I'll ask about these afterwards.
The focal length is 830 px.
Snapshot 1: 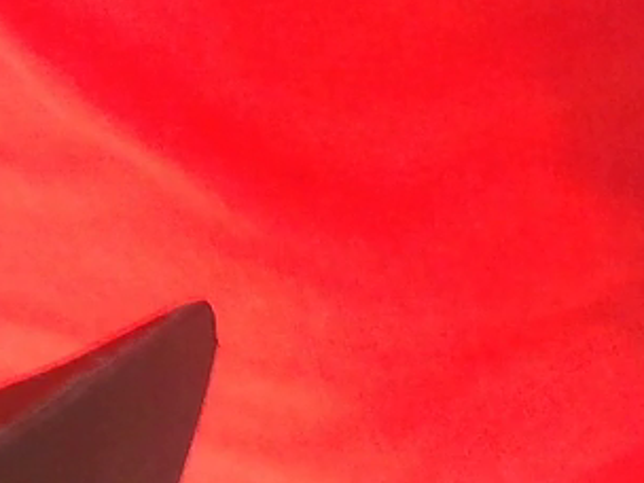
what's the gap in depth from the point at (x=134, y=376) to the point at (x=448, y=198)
Roughly 3.5 centimetres.
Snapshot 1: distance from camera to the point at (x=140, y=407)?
About 12.1 centimetres from the camera.
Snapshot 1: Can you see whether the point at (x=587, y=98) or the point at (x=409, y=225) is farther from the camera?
That's the point at (x=409, y=225).
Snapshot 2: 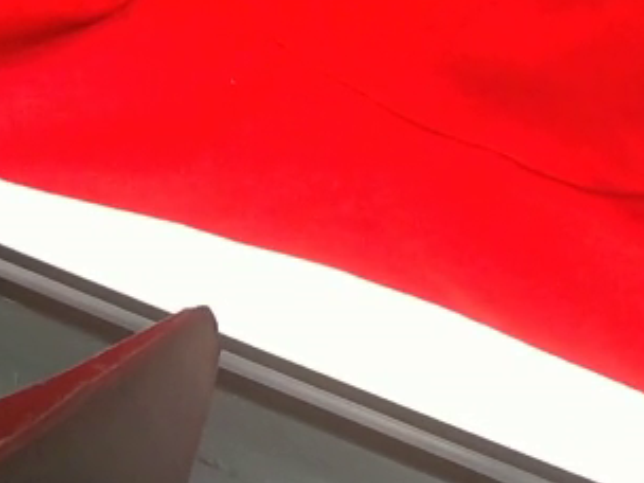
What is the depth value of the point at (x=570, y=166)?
22.1 centimetres from the camera.
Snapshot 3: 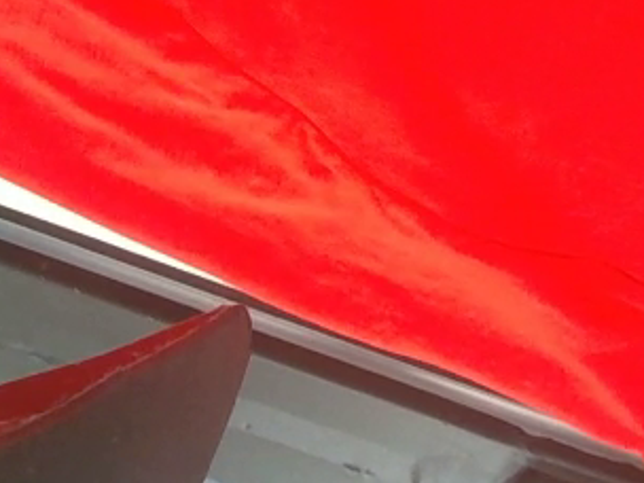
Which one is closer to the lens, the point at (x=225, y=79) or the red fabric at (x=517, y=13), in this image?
The red fabric at (x=517, y=13) is closest.
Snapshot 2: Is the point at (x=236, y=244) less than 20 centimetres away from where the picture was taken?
no
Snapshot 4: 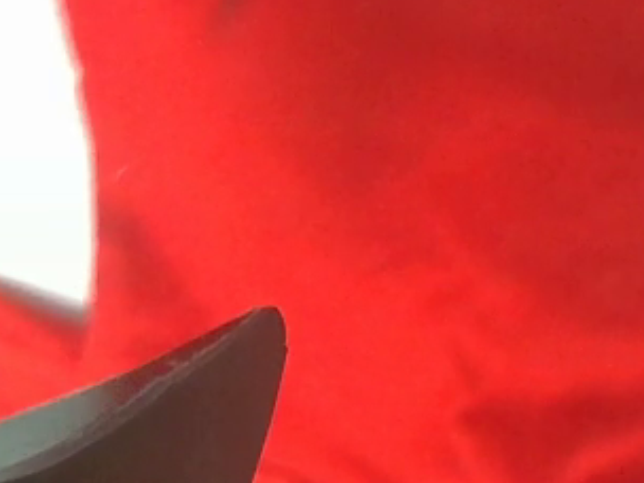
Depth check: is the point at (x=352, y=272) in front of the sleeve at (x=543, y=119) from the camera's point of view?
no
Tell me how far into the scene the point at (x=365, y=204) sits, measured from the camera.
I'd estimate 16.5 centimetres.
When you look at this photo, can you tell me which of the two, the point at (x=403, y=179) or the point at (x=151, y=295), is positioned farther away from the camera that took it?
The point at (x=151, y=295) is further.
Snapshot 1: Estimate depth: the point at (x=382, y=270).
Roughly 17.1 centimetres from the viewpoint.
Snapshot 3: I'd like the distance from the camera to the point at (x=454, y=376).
Close to 32.1 centimetres.
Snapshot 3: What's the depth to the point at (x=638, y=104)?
That's 20.3 centimetres.
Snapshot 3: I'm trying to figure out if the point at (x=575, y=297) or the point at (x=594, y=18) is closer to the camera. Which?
I'd say the point at (x=594, y=18).
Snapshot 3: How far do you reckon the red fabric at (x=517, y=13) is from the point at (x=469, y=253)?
My estimate is 8.7 centimetres.
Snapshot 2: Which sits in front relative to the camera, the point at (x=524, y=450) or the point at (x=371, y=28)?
It's the point at (x=371, y=28).
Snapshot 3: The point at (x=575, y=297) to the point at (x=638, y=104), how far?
Roughly 8.0 centimetres in a straight line.
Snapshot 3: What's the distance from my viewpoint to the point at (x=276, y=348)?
It's about 33.1 centimetres away.
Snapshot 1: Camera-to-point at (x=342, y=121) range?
It's roughly 15.4 centimetres from the lens.
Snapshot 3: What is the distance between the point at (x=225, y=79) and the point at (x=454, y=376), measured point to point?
About 15.6 centimetres apart.
